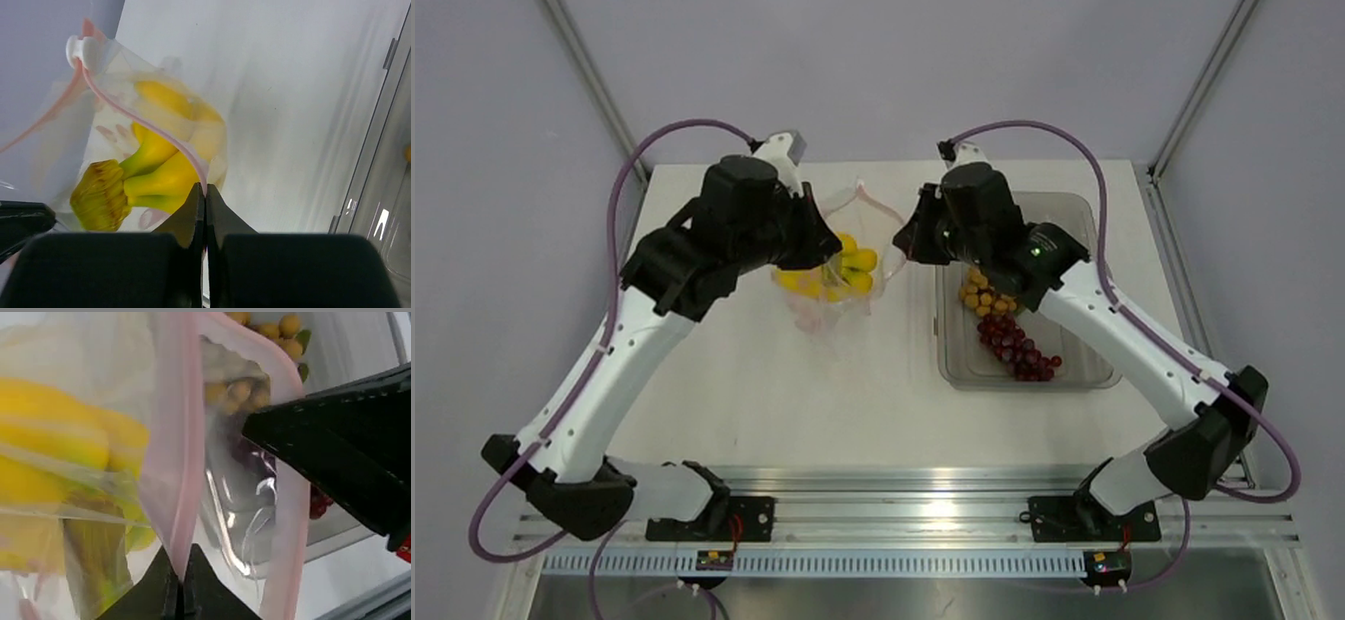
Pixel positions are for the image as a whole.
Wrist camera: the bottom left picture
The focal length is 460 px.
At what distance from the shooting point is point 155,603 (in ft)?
0.298

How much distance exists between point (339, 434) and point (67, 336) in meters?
0.368

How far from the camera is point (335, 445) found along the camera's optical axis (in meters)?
0.199

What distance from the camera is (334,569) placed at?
60.2cm

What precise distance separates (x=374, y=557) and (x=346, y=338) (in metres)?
0.304

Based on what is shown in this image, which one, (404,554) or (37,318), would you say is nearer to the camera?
(404,554)

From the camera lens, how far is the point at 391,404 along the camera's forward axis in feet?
0.599

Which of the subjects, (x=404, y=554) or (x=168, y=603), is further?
(x=404, y=554)

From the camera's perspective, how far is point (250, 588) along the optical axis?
54.0 centimetres

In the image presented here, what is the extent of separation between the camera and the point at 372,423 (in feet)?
0.619

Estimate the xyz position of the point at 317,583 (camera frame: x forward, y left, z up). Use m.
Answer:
(0.587, -0.143, -0.152)

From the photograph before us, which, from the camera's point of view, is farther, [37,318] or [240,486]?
[240,486]

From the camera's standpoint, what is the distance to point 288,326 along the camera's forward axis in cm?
52.1

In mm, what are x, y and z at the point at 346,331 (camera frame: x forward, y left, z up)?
(645, -192, 183)

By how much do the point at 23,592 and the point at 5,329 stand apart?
0.847 feet

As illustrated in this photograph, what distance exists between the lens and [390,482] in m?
0.191

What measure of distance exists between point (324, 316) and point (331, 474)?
50.0cm
